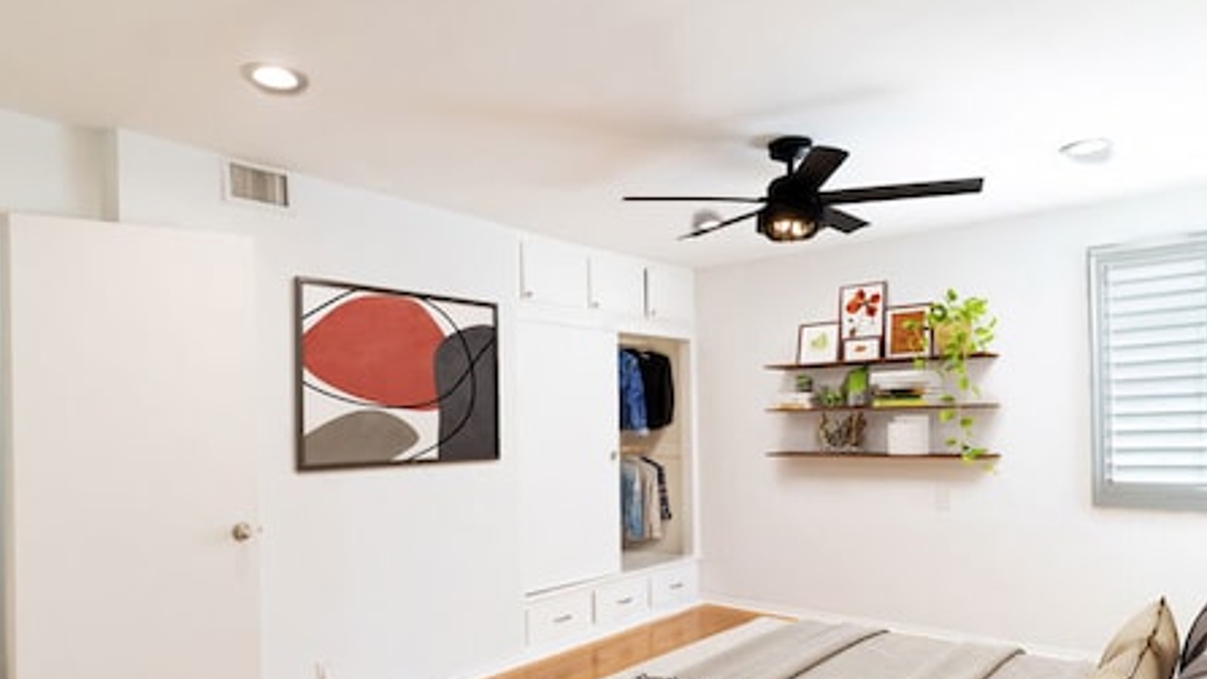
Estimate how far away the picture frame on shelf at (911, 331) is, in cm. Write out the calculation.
Edges: (908, 304), (908, 358)
True span ≈ 32.2 cm
Span in the image = 358 - 304 = 54 px
Focal length ≈ 790 px
Distance = focal length * true span / span in the image = 790 * 32.2 / 54 = 471.1 cm
